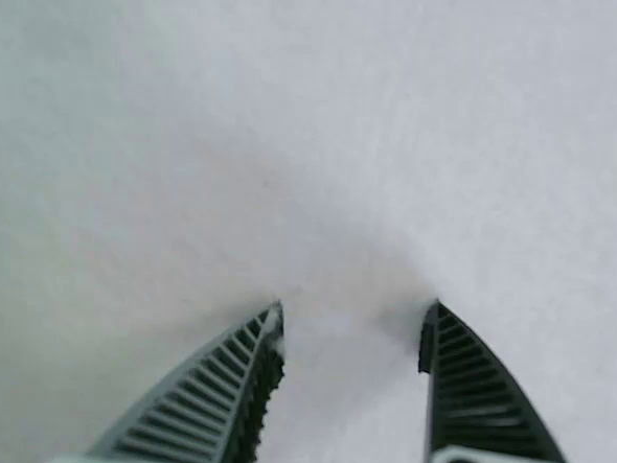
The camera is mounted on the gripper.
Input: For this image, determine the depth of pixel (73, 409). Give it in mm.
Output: about 156 mm
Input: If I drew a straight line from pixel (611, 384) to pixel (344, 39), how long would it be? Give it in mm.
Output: about 132 mm
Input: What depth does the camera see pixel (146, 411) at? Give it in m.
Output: about 0.091 m
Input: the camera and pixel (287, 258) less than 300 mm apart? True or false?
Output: true
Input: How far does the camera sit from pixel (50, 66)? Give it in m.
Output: about 0.123 m
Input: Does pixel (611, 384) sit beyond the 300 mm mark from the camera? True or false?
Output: false
